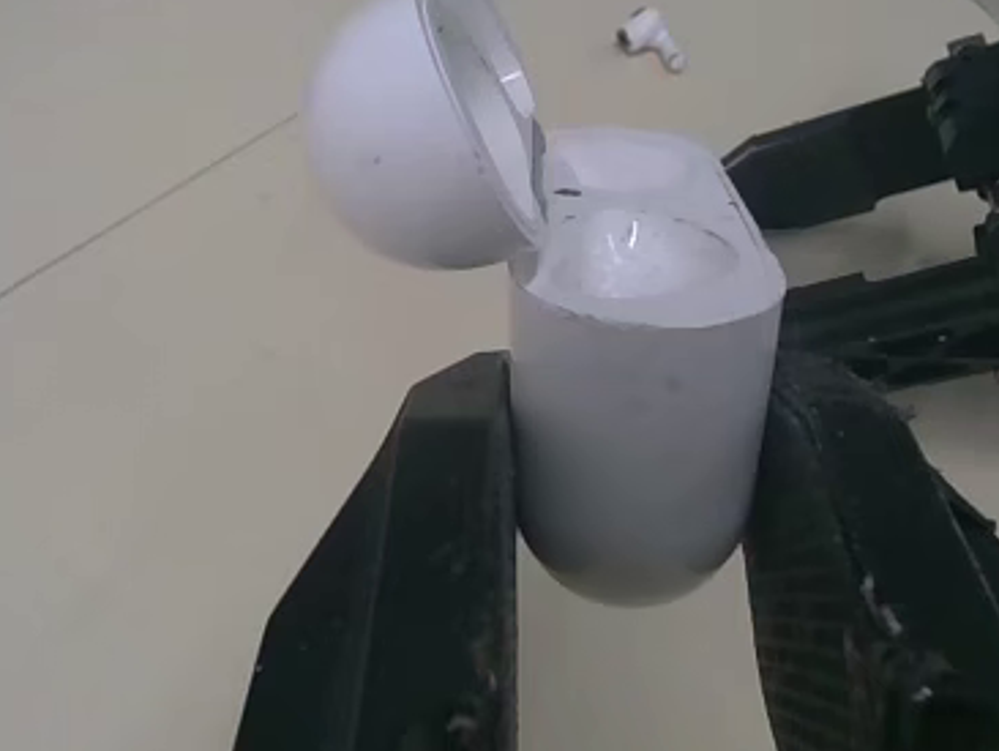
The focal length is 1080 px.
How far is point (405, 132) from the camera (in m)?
0.072
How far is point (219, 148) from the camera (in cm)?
32.2
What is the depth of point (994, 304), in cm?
19.8
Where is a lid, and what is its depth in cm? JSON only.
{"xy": [424, 140], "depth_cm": 7.2}
